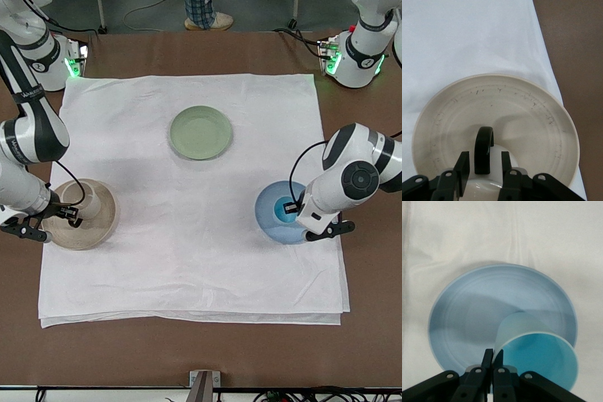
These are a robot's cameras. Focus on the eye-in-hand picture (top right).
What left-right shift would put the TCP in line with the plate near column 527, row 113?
5.7 cm right
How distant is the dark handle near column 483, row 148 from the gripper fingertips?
1.1 cm
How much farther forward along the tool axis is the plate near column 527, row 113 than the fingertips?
6.8 cm
